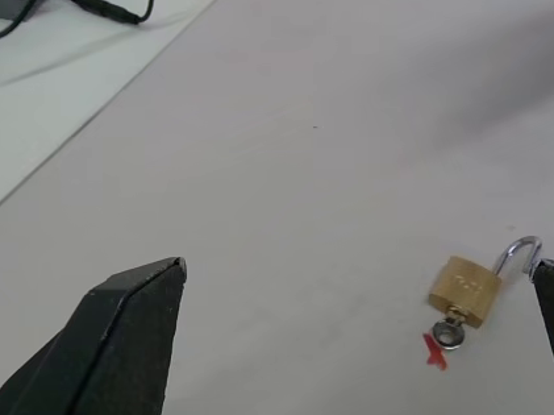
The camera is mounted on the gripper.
Of the two, point (120, 136) and the key at (454, 333), the farther is point (120, 136).
The depth of point (105, 127) is 30 centimetres.
Of point (359, 301) and point (13, 150), nearest the camera position is point (359, 301).
From the viewpoint of this photo, point (440, 382) is 18 centimetres away.
Point (541, 112) lies at roughly 28 centimetres from the camera.
The 3D distance between point (13, 150) and the key at (454, 333) comes to 24 centimetres.
The straight-line distance between point (359, 301) and point (105, 127) is 18 centimetres.
The depth at point (138, 302) is 8 centimetres.
